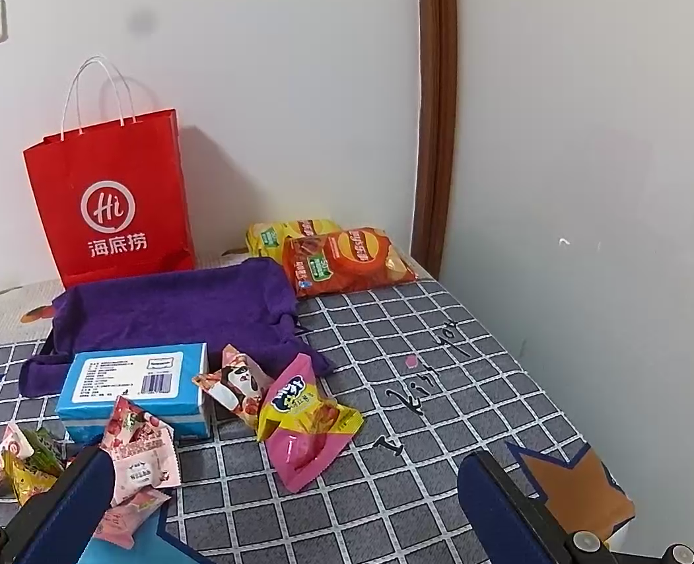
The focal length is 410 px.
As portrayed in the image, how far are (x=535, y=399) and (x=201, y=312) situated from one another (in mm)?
459

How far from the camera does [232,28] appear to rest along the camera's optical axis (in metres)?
0.56

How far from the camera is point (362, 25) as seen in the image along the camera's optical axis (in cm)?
63.7

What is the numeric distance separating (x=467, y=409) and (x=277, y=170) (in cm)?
52.1

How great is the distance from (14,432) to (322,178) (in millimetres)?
650

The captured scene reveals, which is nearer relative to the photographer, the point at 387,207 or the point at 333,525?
the point at 333,525

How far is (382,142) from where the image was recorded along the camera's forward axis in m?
0.77

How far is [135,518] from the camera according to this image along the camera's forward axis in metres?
0.26

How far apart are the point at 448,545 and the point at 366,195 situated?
2.154 ft

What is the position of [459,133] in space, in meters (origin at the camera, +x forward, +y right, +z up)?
(0.728, 0.222, 0.288)

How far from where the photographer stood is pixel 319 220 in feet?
2.38

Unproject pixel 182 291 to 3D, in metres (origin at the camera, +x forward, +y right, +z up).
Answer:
(0.576, -0.246, -0.011)

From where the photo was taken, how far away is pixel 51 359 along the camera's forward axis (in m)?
0.40

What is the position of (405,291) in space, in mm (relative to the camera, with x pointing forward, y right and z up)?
(631, 91, -14)

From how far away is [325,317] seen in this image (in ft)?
1.82

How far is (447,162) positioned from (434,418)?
1.767 feet

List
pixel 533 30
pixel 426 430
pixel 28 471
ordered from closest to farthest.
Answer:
1. pixel 28 471
2. pixel 426 430
3. pixel 533 30

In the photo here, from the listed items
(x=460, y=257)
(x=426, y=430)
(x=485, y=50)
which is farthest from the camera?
(x=460, y=257)

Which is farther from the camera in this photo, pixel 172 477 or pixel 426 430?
pixel 426 430

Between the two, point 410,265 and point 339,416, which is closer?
point 339,416

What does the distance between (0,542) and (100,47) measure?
0.70 m

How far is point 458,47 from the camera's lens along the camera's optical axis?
0.66 meters

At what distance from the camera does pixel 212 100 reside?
613 mm
